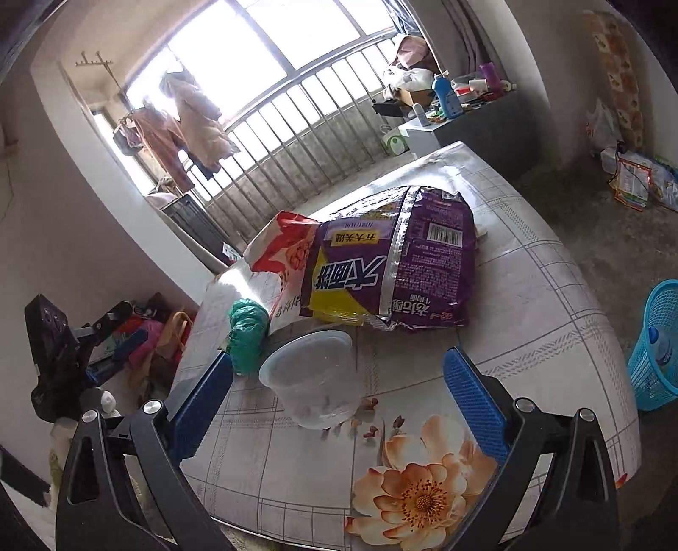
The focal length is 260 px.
additional distance the spot at pixel [218, 221] beyond the spot at pixel [469, 318]: 2.35 m
the spot at pixel [135, 162] camera depth: 1.93 m
the spot at pixel [445, 467] camera distance: 0.13 m
distance camera to the spot at pixel [455, 136]: 0.85 m
